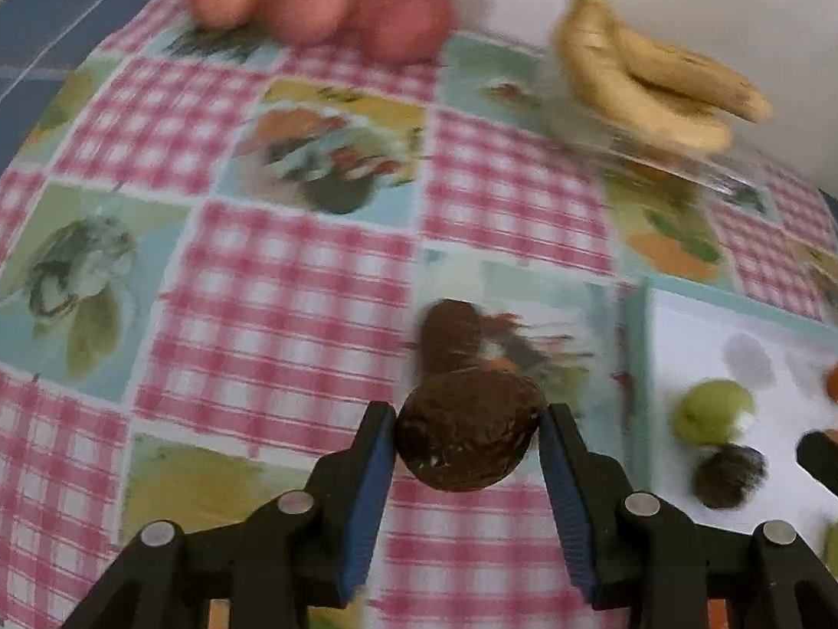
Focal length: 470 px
**If one arm comes in from the left edge of the photo and another from the right, which arm is nearer to the green fruit located at <711, 416>, right or left?**
Right.

**Pushing the wrinkled dark fruit located at <464, 427> over toward the green fruit located at <711, 416>: right or left, camera view?**
Right.

